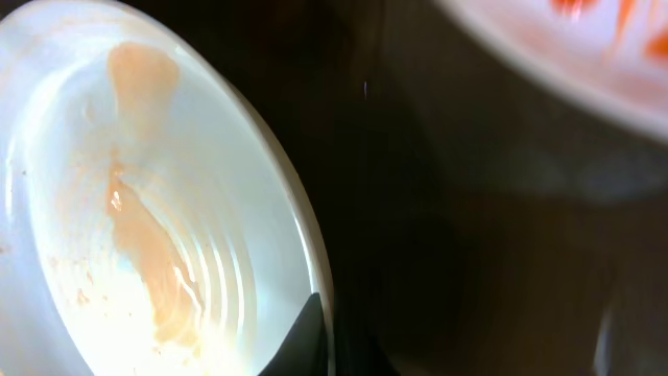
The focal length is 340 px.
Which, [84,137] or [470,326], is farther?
[84,137]

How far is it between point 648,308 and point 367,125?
0.240 feet

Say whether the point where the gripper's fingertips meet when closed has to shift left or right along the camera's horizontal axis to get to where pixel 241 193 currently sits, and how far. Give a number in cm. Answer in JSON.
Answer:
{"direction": "left", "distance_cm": 2.9}

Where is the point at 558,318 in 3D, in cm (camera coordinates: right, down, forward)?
(5.3, 3.0, 7.7)

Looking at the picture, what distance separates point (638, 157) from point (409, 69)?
0.051m

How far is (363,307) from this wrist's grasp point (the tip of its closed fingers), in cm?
1.0

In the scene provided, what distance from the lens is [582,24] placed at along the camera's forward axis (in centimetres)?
6.8

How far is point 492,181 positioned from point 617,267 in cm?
3.1

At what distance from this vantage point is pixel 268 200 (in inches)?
4.20

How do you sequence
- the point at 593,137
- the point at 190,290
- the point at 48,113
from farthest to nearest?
1. the point at 48,113
2. the point at 190,290
3. the point at 593,137

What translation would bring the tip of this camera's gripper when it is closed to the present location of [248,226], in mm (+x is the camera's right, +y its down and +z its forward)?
(-27, -22, 17)

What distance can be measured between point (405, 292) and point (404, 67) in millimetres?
60

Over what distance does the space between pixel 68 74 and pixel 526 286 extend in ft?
0.594

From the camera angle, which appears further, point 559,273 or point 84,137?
point 84,137

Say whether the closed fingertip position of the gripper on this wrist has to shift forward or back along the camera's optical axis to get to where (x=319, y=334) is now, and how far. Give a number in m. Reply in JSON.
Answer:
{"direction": "back", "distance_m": 0.025}

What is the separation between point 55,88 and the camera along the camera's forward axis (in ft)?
0.472

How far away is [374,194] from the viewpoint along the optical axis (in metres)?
0.093

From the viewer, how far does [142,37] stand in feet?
0.394

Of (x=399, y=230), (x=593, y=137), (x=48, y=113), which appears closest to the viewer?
(x=593, y=137)

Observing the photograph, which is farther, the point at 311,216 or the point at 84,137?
the point at 84,137

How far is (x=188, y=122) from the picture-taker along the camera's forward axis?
0.387 feet

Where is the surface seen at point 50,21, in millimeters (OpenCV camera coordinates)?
(-111, -65, 132)

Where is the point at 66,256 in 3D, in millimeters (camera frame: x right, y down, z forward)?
(-119, 31, 151)

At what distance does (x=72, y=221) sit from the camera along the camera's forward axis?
14.8cm

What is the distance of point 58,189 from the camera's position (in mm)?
149

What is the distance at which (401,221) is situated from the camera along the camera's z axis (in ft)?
0.298

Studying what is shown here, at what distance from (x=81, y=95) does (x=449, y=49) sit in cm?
14.3
